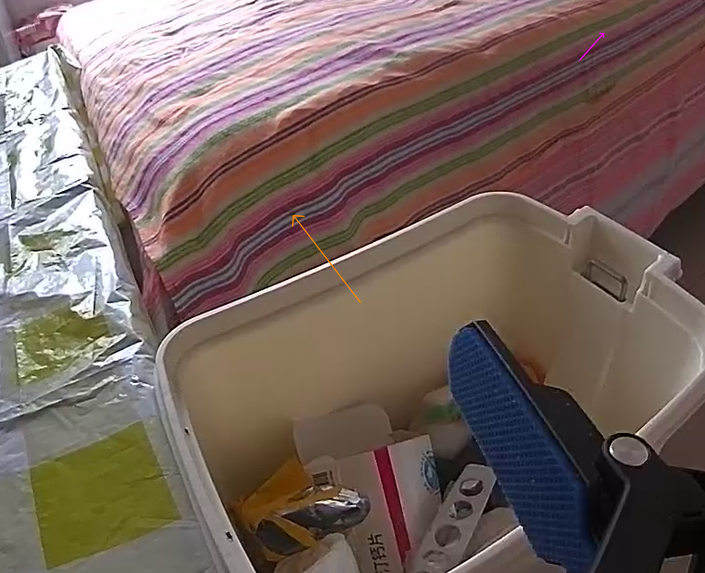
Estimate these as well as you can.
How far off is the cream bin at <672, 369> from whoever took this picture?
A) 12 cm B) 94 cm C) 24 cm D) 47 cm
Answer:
C)
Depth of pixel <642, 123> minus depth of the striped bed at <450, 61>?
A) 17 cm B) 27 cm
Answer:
A)
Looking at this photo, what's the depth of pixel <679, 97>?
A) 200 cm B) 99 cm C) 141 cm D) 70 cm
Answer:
D)
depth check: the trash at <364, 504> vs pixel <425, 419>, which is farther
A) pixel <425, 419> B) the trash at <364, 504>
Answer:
A)
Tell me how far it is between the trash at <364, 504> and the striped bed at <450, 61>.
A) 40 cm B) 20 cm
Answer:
A)
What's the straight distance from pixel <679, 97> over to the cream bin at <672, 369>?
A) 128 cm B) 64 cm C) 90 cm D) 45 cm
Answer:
B)
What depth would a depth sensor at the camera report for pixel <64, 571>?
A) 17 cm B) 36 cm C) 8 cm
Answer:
A)
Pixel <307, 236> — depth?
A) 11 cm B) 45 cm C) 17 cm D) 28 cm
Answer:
B)
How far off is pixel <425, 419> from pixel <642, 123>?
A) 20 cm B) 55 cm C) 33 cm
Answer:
B)
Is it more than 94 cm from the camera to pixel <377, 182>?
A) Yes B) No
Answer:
B)
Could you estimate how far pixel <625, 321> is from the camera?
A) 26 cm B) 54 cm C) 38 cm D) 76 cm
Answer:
A)
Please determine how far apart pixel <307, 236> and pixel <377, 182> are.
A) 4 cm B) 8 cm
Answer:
B)
